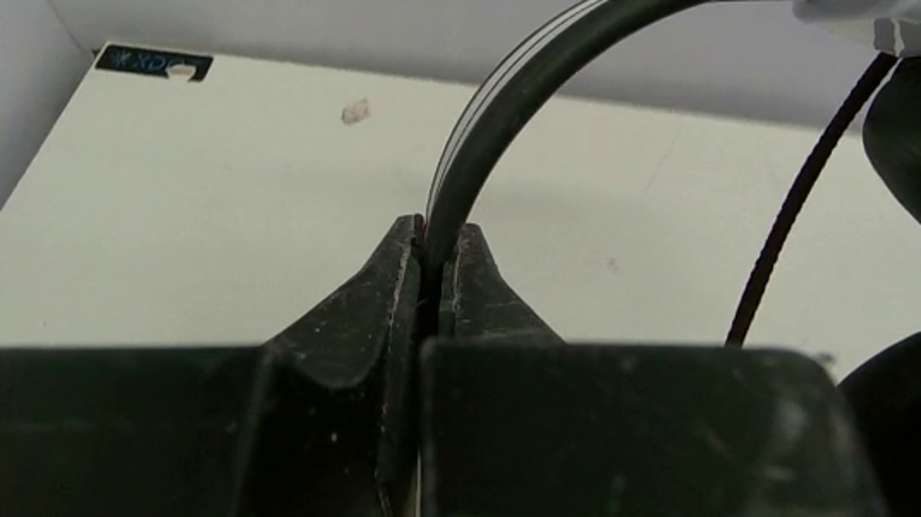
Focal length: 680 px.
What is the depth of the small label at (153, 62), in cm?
69.2
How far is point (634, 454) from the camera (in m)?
0.032
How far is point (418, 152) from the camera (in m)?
0.597
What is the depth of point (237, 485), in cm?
3.6
